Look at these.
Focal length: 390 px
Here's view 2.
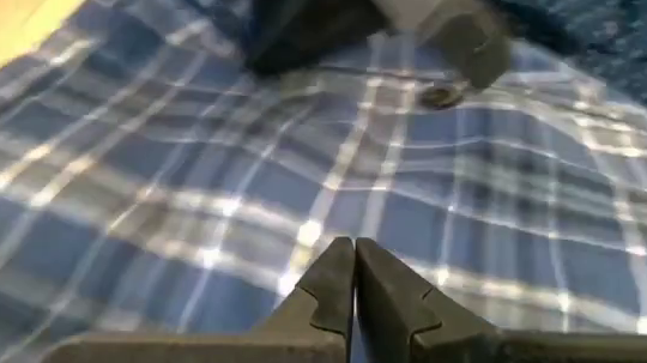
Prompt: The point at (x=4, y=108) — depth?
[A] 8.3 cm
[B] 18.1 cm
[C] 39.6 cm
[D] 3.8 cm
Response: [B] 18.1 cm

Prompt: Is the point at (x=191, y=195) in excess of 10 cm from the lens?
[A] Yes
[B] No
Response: [A] Yes

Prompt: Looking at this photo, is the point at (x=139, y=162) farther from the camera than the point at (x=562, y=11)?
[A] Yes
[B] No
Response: [B] No

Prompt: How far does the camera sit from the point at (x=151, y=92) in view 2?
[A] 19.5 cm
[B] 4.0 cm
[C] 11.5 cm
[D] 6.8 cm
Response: [A] 19.5 cm

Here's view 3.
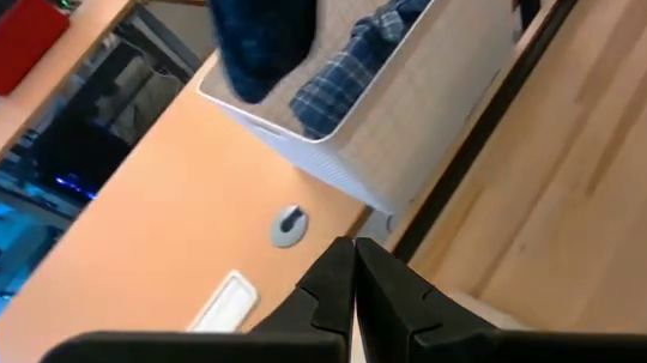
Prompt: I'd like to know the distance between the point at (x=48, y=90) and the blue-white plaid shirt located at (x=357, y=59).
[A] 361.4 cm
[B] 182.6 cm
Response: [B] 182.6 cm

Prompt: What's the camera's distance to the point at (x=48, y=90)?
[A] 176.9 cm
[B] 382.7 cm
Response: [A] 176.9 cm

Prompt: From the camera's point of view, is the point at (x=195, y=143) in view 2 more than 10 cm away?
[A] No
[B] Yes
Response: [B] Yes

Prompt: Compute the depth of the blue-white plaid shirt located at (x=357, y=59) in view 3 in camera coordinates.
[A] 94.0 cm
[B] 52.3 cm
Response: [B] 52.3 cm

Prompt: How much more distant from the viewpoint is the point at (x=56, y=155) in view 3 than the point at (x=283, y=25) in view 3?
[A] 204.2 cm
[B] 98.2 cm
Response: [A] 204.2 cm

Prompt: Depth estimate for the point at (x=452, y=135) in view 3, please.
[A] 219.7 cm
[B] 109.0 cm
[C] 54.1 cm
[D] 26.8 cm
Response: [C] 54.1 cm

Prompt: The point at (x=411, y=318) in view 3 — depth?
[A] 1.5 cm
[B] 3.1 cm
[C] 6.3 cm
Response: [C] 6.3 cm

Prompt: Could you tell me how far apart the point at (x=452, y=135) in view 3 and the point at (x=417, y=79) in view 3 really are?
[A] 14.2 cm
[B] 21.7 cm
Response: [A] 14.2 cm

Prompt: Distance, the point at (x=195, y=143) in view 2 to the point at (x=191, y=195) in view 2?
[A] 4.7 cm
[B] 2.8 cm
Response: [B] 2.8 cm

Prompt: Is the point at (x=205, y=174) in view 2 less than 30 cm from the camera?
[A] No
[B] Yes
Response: [B] Yes

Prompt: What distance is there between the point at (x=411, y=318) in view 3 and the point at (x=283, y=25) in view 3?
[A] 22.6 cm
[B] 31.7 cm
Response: [A] 22.6 cm

